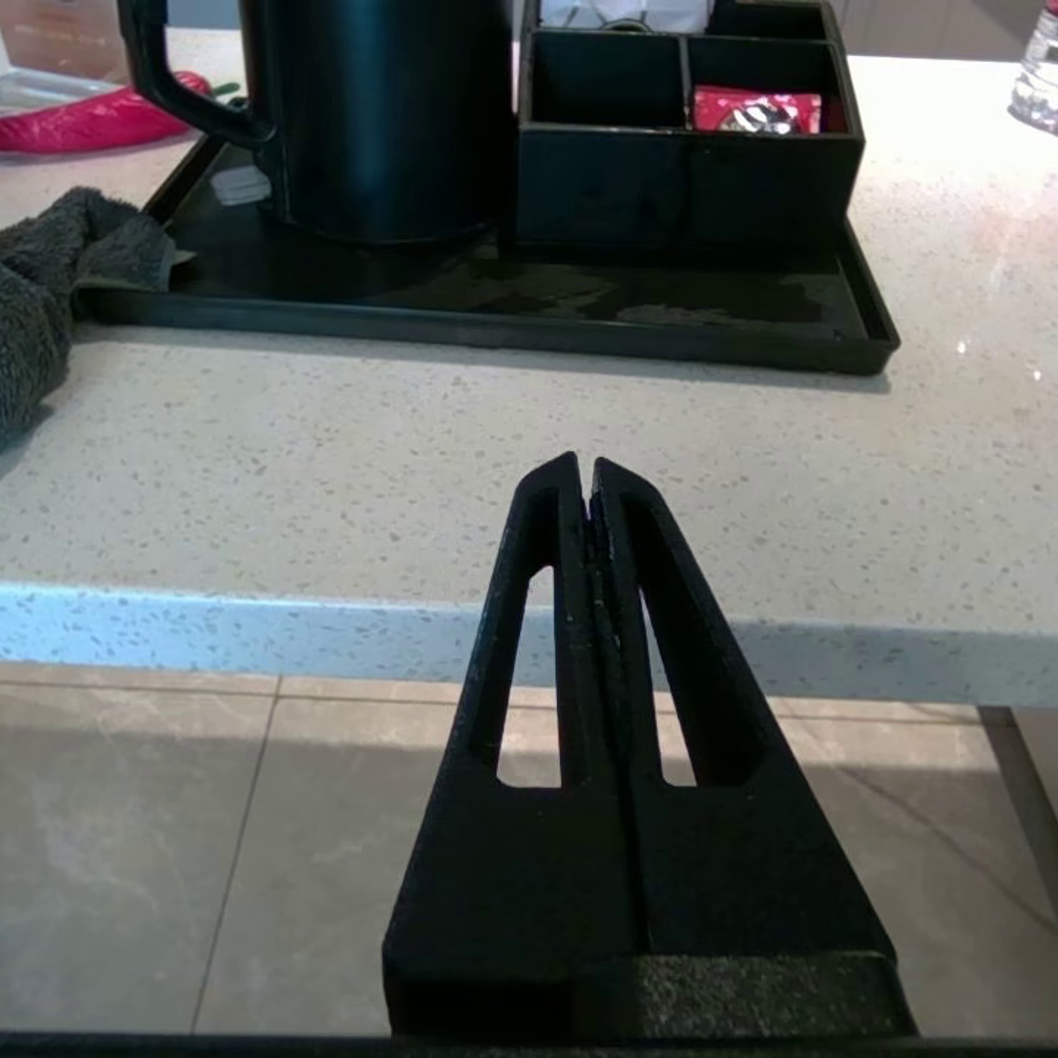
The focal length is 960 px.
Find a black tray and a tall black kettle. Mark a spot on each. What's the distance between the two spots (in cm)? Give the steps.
Black tray: at (767, 310), depth ≈ 44.6 cm
Tall black kettle: at (375, 127), depth ≈ 44.2 cm
Offset in the image plane ≈ 20.1 cm
Depth offset = 44.6 - 44.2 = 0.4 cm
Straight-line distance = √(offset in the image plane² + depth offset²) = √(20.1² + 0.4²) = 20.1 cm
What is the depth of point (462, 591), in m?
0.32
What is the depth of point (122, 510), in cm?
34.2
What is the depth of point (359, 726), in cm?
135.0
